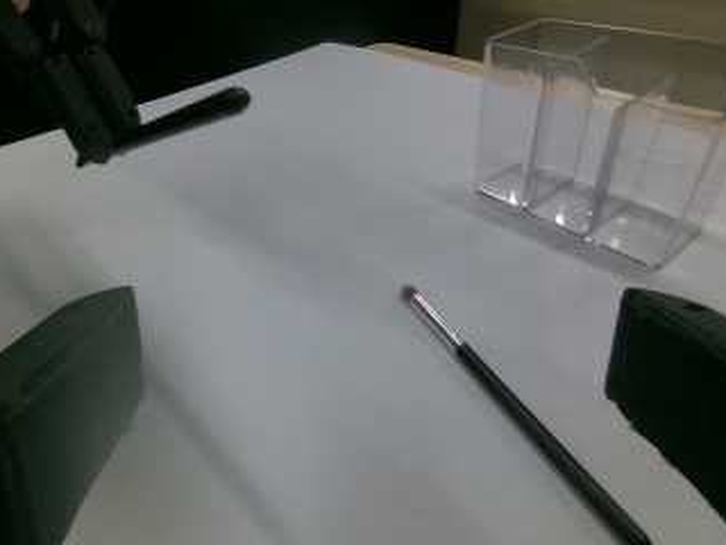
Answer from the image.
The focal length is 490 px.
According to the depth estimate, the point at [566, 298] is 0.265 m from the camera.
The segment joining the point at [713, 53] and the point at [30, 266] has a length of 0.416 m.
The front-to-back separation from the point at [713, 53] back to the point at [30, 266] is 0.055 m.
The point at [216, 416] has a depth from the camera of 0.218 m.
